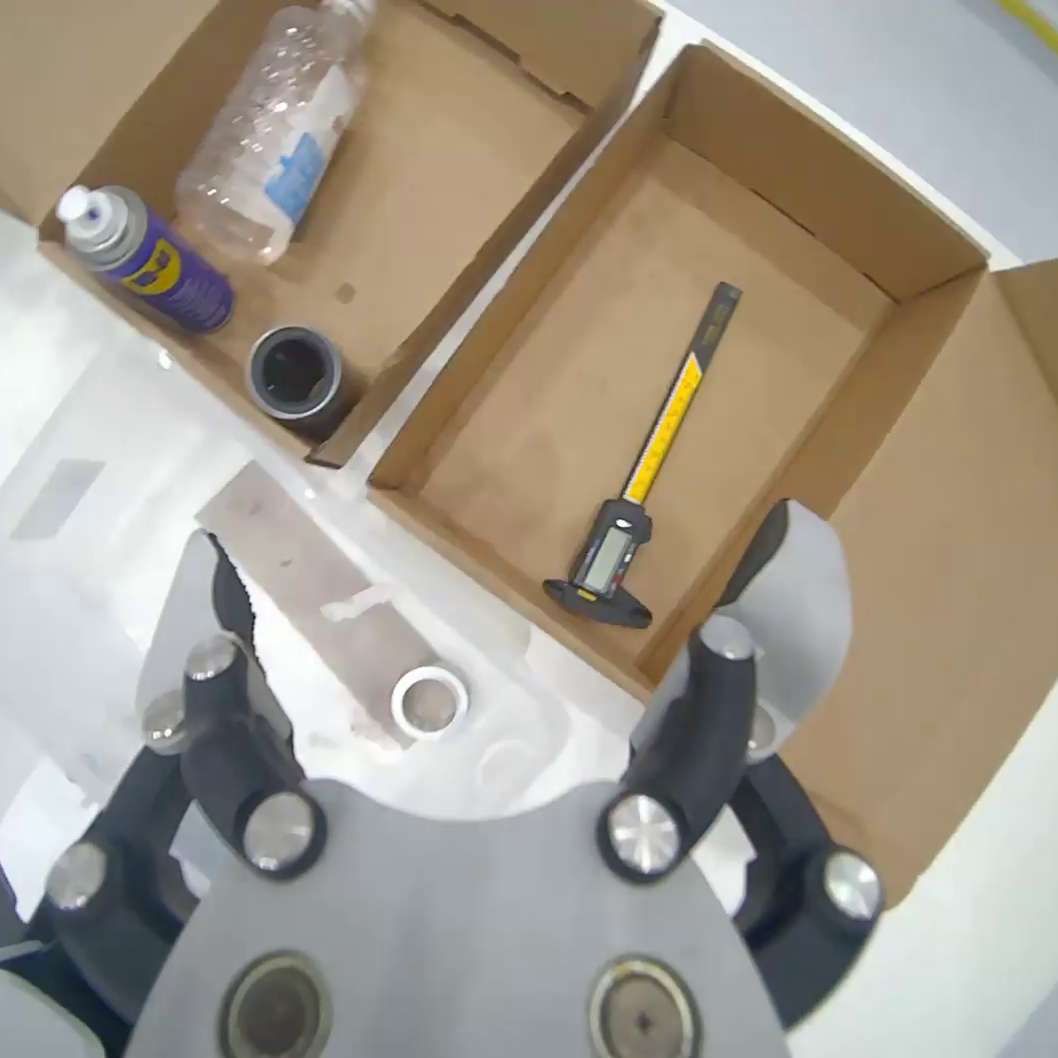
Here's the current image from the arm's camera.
Let me check the distance from the socket at (296, 380) to the caliper at (664, 442). -> Around 227 mm.
I'm curious how wide the spray can at (152, 266) is. -> Around 41 mm.
Is the socket at (296, 380) farther from the camera than the caliper at (664, 442), or is it the other way around? -> The caliper.
From the image, estimate how long the spray can at (152, 266) really is. -> Around 105 mm.
